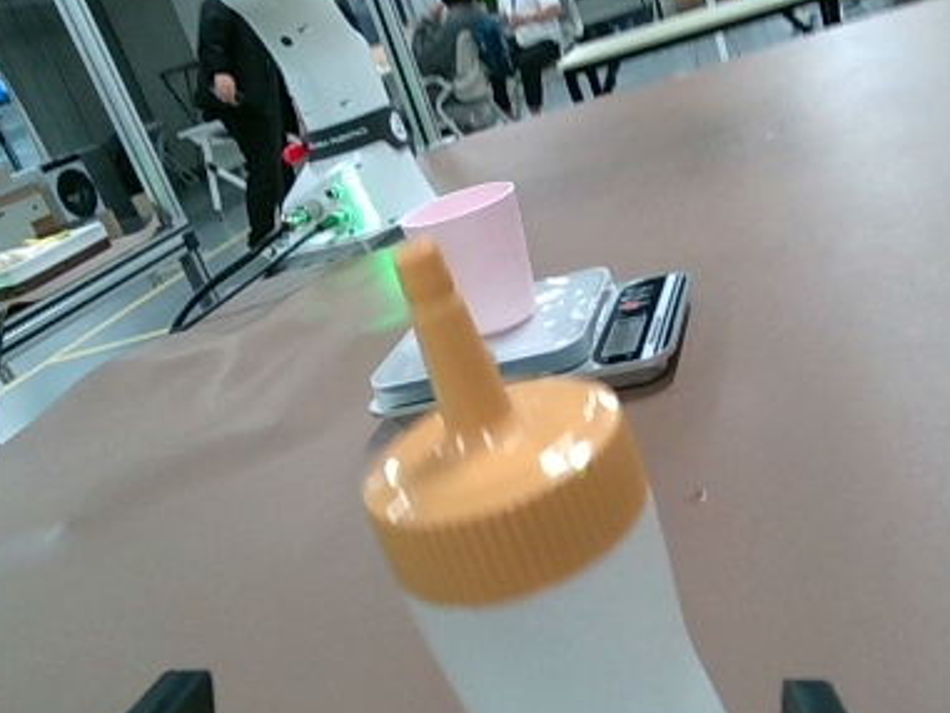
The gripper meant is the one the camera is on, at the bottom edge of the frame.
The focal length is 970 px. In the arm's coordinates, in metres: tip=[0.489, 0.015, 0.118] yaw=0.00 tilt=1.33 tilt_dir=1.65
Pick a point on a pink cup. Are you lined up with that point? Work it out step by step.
Pink cup: at (477, 228)
Going straight down, the gripper lands: below the picture
Offset right in the picture ≈ -0.047 m
Offset up in the picture ≈ 0.442 m
Picture right, in the arm's axes = (cos(yaw), sin(yaw)) = (cos(0.00), sin(0.00)) = (1.000, 0.000)
Picture up, in the arm's axes = (-sin(yaw), cos(yaw)) = (0.000, 1.000)
Move = offset right × picture right + offset up × picture up = -0.047 × (1.000, 0.000) + 0.442 × (0.000, 1.000) = (-0.047, 0.442) m
Target = tip + move = (0.489, 0.015) + (-0.047, 0.442) = (0.442, 0.457) m
Distance to move = √((-0.047)² + 0.442²) = 0.444 m
Lined up (within 0.02 m)? 0.444 ≥ 0.02, so no
